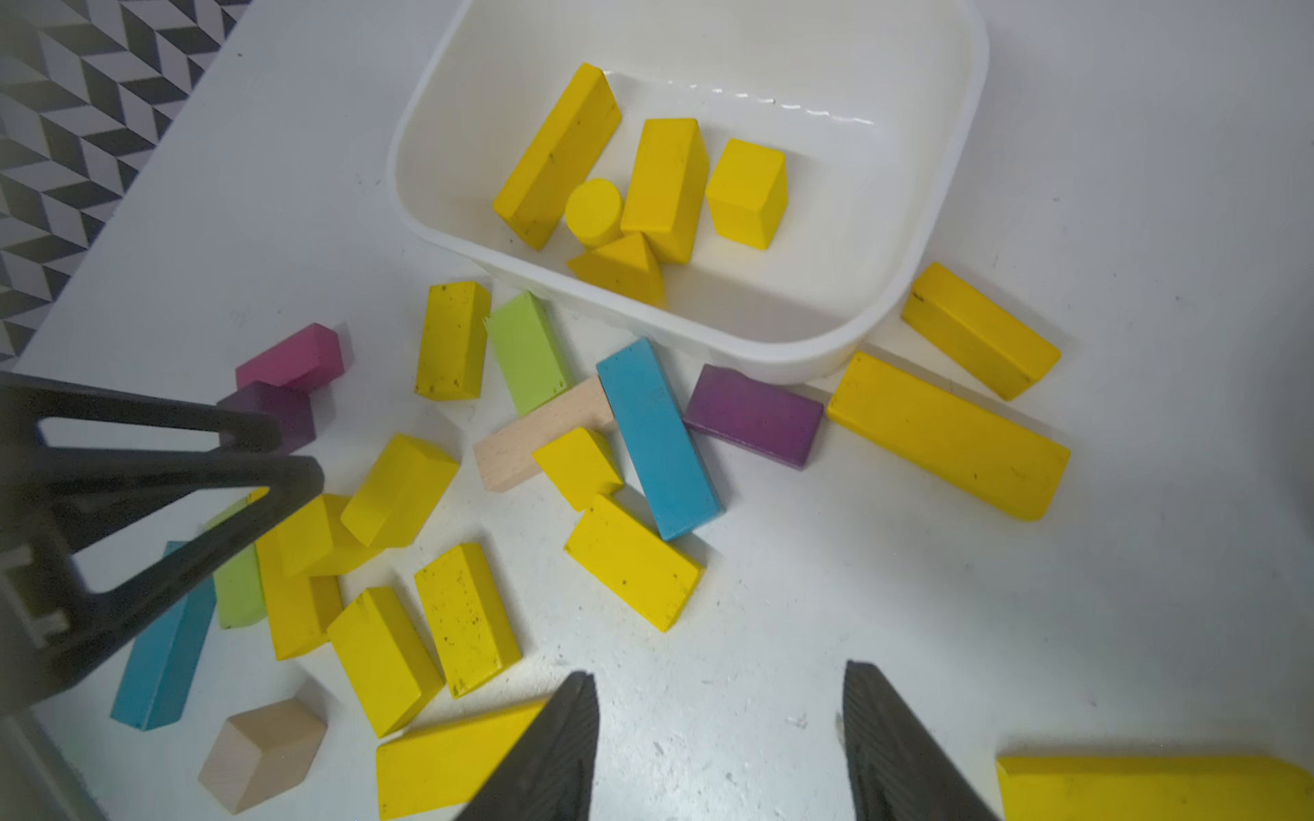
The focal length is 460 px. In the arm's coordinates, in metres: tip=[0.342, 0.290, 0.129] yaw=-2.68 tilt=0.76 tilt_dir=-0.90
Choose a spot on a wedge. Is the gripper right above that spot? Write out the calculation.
Wedge: at (622, 265)
Spot straight below the gripper: (745, 621)
Gap right in the picture ~ -0.053 m
Gap up in the picture ~ 0.155 m
Picture right, in the arm's axes = (cos(yaw), sin(yaw)) = (cos(-2.68), sin(-2.68)) = (-0.895, -0.445)
Picture up, in the arm's axes = (-sin(yaw), cos(yaw)) = (0.445, -0.895)
Move = gap right * picture right + gap up * picture up = -0.053 * (-0.895, -0.445) + 0.155 * (0.445, -0.895) = (0.116, -0.115) m
New position = tip + move = (0.342, 0.290) + (0.116, -0.115) = (0.458, 0.175) m
Length of the move = sqrt(0.116**2 + (-0.115)**2) = 0.163 m
Lined up (within 0.02 m)? 0.163 >= 0.02, so no
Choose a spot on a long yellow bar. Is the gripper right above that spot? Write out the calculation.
Long yellow bar: at (946, 433)
Spot straight below the gripper: (745, 621)
Gap right in the picture ~ 0.087 m
Gap up in the picture ~ 0.073 m
Picture right, in the arm's axes = (cos(yaw), sin(yaw)) = (cos(-2.68), sin(-2.68)) = (-0.895, -0.445)
Picture up, in the arm's axes = (-sin(yaw), cos(yaw)) = (0.445, -0.895)
Move = gap right * picture right + gap up * picture up = 0.087 * (-0.895, -0.445) + 0.073 * (0.445, -0.895) = (-0.045, -0.104) m
New position = tip + move = (0.342, 0.290) + (-0.045, -0.104) = (0.297, 0.186) m
Length of the move = sqrt((-0.045)**2 + (-0.104)**2) = 0.113 m
Lined up (within 0.02 m)? 0.113 >= 0.02, so no
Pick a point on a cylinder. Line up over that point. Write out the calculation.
Cylinder: at (595, 211)
Spot straight below the gripper: (745, 621)
Gap right in the picture ~ -0.067 m
Gap up in the picture ~ 0.181 m
Picture right, in the arm's axes = (cos(yaw), sin(yaw)) = (cos(-2.68), sin(-2.68)) = (-0.895, -0.445)
Picture up, in the arm's axes = (-sin(yaw), cos(yaw)) = (0.445, -0.895)
Move = gap right * picture right + gap up * picture up = -0.067 * (-0.895, -0.445) + 0.181 * (0.445, -0.895) = (0.141, -0.132) m
New position = tip + move = (0.342, 0.290) + (0.141, -0.132) = (0.483, 0.158) m
Length of the move = sqrt(0.141**2 + (-0.132)**2) = 0.193 m
Lined up before moving (within 0.02 m)? 0.193 >= 0.02, so no
